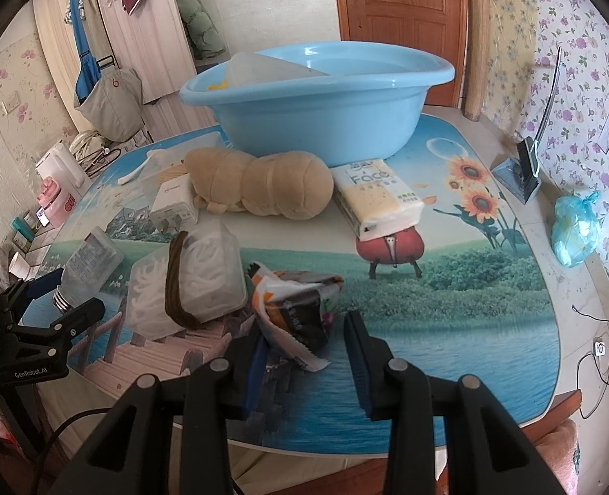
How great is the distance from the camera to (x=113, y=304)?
0.152m

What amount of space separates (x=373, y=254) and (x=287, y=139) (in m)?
0.095

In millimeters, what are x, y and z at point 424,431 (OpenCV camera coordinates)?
(30, 47, 46)

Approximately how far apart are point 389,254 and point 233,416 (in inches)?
4.86

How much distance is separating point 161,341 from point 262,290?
89 mm

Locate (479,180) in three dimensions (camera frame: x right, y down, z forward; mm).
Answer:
(159, -62, 183)

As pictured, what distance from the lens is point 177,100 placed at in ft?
2.703

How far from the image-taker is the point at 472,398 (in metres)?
0.053

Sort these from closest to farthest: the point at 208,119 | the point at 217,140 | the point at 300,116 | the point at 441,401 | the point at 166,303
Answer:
1. the point at 441,401
2. the point at 166,303
3. the point at 300,116
4. the point at 217,140
5. the point at 208,119

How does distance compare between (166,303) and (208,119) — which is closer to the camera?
(166,303)

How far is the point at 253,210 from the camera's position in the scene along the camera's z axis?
0.163 metres

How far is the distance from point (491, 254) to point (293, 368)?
0.479 feet

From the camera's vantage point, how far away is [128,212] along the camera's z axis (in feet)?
0.735

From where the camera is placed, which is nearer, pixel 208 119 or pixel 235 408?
pixel 235 408

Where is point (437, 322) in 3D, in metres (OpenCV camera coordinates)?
(0.072, 0.040, 0.117)

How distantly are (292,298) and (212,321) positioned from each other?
0.067 metres

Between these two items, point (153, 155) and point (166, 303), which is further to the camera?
point (153, 155)

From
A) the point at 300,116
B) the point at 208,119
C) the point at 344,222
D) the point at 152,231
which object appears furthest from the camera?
the point at 208,119

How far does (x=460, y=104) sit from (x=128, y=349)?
2076mm

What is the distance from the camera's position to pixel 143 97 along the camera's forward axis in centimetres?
72.6

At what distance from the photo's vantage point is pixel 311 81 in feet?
0.350

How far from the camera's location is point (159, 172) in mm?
194

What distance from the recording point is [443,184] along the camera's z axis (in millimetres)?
183
